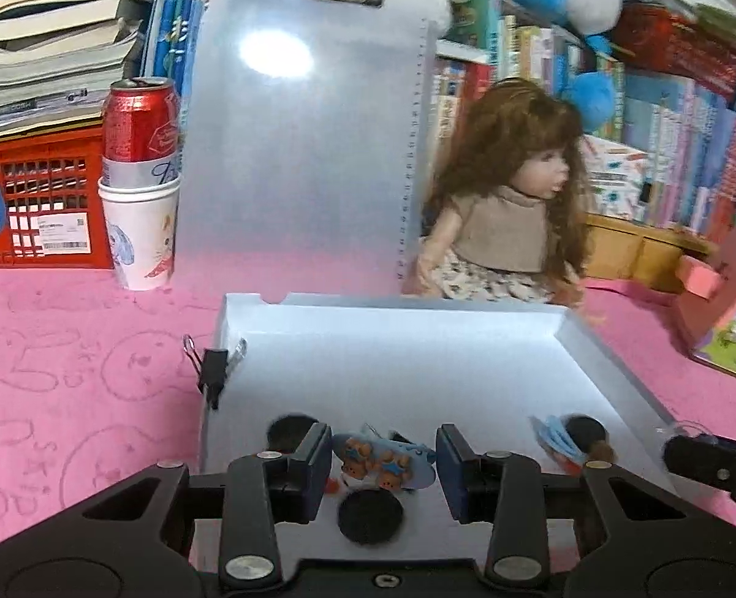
Where along the depth axis is the pink bunny-patterned cloth at (34, 380), counting from the camera? Measure in millimetres.
Answer:
248mm.
Need depth of the black binder clip at (215, 368) from the camera. Measure in millimetres.
Answer:
244mm.
Hey, which is nearer the camera, the round black disc at (371, 516) or the shallow white open box at (604, 362)?
Answer:
The round black disc.
Estimate the distance that separates the pink bunny-patterned cloth at (34, 380) and the translucent white clipboard at (298, 141). Measure in millimetres.
Answer:
287mm.
what depth is the point at (579, 288) at
Measure in millimetres.
Answer:
395mm.
From the viewpoint of this shot, is the translucent white clipboard at (298, 141) under 500mm away?
Answer:
Yes.
Give the depth of the white paper cup at (141, 235) relative to the camera. Measure in millimetres.
Answer:
349mm.
